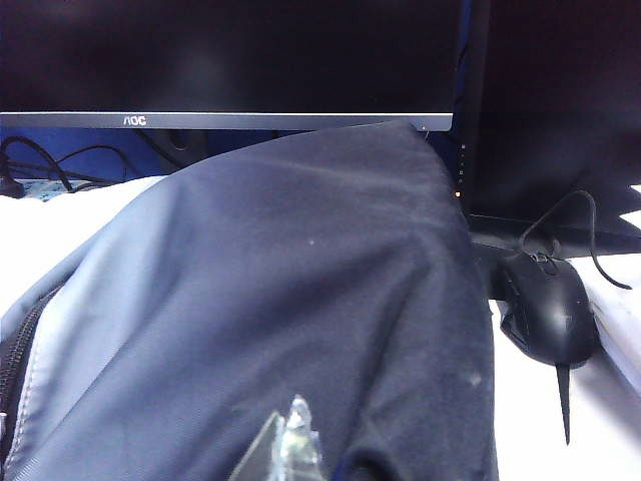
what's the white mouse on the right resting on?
the mouse is actually black, and it's on a white surface
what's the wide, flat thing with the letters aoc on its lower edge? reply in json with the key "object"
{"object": "monitor"}
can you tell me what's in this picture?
a dark fabric item, maybe a bag, with a zipper along its left side lies on a white desk in front of switched-off screens, with a computer mouse off to the right.
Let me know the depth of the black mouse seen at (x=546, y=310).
Roughly 14.9 in
